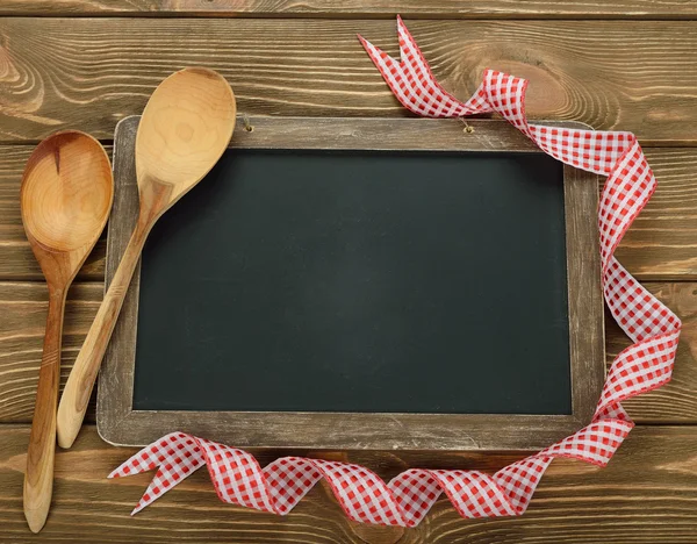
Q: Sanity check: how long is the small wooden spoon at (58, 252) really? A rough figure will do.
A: approximately 11 in
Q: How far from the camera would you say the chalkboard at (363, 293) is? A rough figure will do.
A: approximately 30 in
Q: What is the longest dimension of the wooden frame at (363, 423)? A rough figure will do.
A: approximately 13 in
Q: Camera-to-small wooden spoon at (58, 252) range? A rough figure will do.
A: approximately 30 in
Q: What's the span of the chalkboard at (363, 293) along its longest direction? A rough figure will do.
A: approximately 13 in
